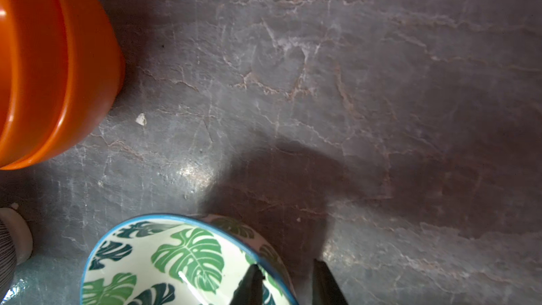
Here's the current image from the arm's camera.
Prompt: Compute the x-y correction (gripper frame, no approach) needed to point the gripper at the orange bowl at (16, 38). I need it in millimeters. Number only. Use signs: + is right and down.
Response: (-98, -84)

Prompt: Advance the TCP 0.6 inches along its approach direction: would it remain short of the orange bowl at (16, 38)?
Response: Yes.

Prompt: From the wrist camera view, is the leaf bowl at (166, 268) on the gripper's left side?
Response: Yes.

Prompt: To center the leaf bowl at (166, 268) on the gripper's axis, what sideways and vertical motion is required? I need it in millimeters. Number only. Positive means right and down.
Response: (-73, 35)

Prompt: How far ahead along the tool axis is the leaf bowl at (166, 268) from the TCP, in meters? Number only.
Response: 0.030

